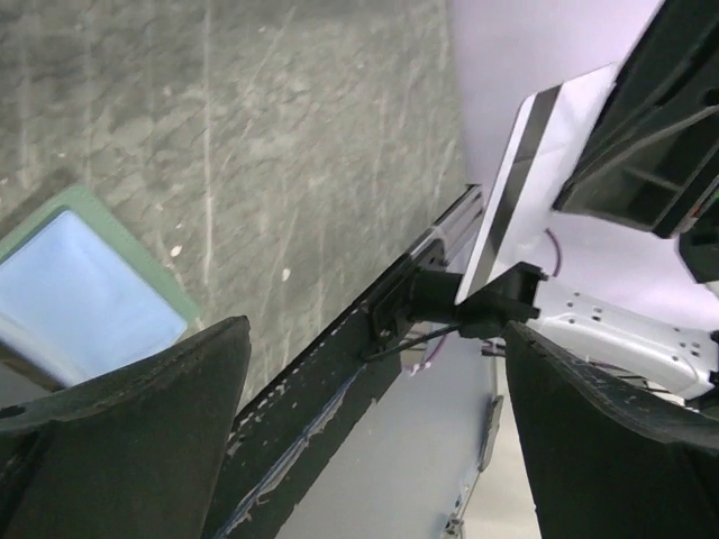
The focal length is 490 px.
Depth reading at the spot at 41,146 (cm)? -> 24.0 cm
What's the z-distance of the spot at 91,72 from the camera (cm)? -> 25.6 cm
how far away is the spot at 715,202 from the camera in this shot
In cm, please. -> 29.4 cm
